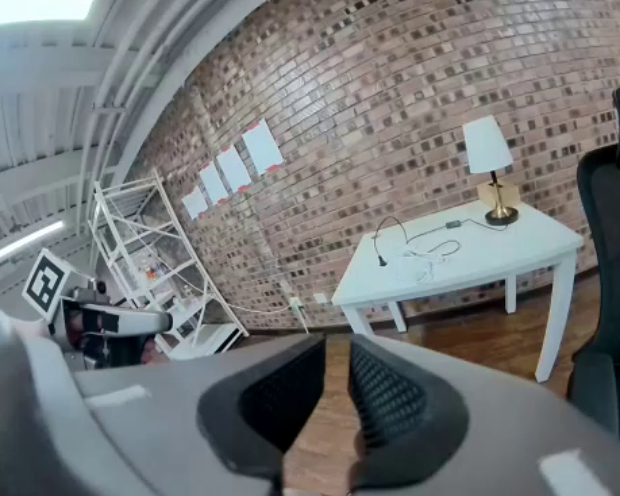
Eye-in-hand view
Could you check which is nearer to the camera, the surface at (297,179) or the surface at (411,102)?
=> The surface at (411,102).
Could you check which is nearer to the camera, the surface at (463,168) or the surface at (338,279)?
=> The surface at (463,168).
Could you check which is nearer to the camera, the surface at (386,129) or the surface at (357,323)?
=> The surface at (357,323).
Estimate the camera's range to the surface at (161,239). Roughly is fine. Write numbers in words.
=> Two hundred twenty-six centimetres.
